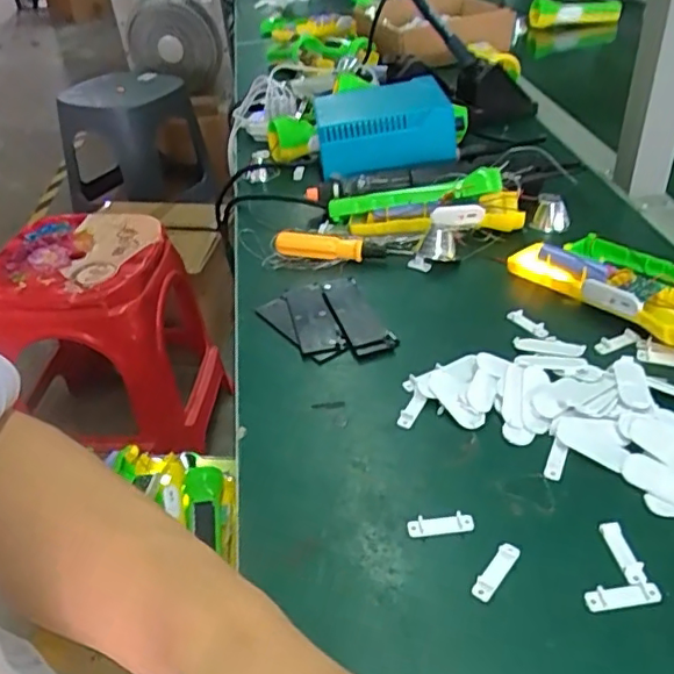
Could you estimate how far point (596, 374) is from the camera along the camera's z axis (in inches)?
18.01

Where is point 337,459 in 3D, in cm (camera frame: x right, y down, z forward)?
(0.0, 7.9, 42.3)

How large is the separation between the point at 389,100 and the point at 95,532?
0.605 metres

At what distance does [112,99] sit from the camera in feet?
7.331

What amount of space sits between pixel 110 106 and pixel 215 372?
46.17 inches

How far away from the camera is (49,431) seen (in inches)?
13.03

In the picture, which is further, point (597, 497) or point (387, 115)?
point (387, 115)

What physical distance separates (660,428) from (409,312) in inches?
8.40

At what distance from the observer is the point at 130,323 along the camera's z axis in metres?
1.209

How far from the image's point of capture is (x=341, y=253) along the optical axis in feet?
2.019

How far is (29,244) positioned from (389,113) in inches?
35.96

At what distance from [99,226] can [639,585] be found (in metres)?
1.272

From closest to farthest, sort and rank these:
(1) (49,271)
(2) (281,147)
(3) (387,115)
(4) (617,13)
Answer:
(3) (387,115) < (2) (281,147) < (1) (49,271) < (4) (617,13)

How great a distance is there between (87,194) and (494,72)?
182.9cm

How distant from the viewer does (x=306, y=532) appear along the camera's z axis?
0.384m

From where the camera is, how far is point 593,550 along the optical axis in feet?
1.167

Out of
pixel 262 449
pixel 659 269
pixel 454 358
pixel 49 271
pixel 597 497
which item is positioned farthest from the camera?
pixel 49 271

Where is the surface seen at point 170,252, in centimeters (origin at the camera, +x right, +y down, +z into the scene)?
(-34.5, -17.4, 136.2)

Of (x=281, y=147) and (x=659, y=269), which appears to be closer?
(x=659, y=269)

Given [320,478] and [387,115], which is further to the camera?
[387,115]

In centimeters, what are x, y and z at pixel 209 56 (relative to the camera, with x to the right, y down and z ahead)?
(-44.7, -98.6, 231.7)

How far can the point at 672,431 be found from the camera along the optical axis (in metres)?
0.412

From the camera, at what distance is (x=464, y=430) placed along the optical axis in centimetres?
43.5
